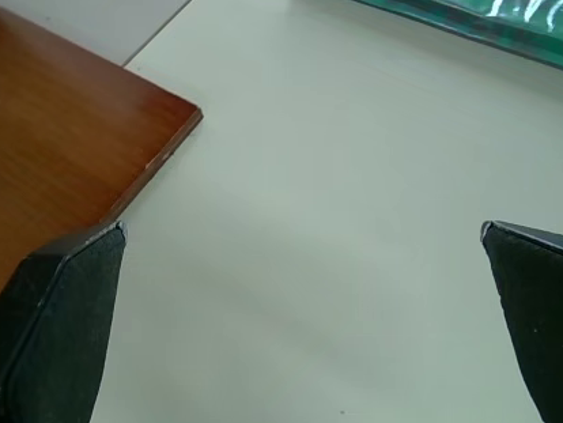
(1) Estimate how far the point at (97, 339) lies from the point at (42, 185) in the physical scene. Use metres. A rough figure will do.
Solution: Best guess: 0.20 m.
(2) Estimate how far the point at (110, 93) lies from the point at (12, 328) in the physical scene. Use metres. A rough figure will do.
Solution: Best guess: 0.24 m.
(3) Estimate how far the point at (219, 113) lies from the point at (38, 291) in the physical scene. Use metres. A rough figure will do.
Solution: Best guess: 0.23 m.
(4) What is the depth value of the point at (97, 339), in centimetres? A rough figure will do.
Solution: It's about 8 cm away.
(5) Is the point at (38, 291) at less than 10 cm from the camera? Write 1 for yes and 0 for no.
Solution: 1
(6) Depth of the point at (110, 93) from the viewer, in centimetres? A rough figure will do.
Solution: The point at (110, 93) sits about 29 cm away.
